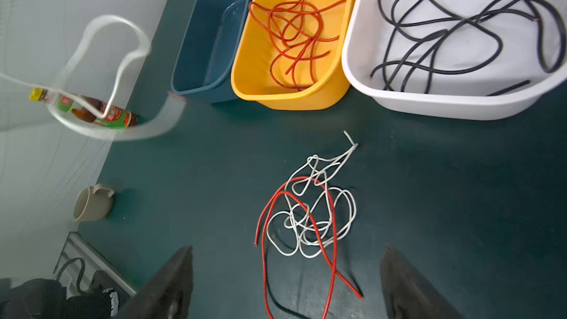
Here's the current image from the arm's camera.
the beige mug width estimate	7.6 cm.
the beige mug range from camera	51.0 cm.
